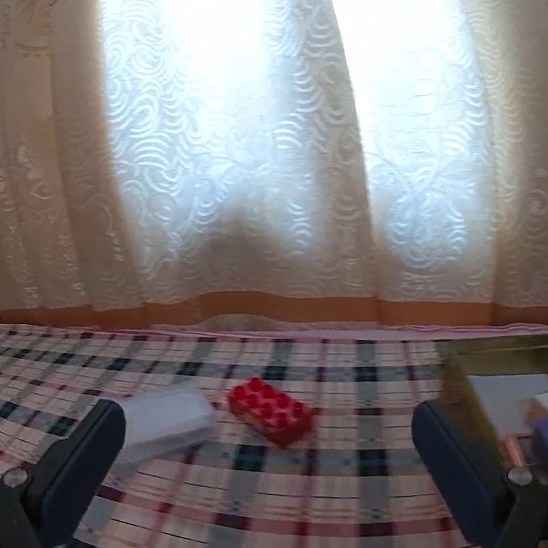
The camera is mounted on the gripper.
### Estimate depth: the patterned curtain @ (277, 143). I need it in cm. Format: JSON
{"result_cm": 31.7}

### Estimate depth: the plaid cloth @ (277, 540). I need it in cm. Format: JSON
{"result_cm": 15.7}

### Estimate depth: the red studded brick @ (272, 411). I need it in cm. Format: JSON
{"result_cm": 23.7}

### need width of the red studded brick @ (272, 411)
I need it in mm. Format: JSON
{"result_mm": 35}

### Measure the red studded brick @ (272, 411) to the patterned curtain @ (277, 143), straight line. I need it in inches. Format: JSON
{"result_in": 9.8}

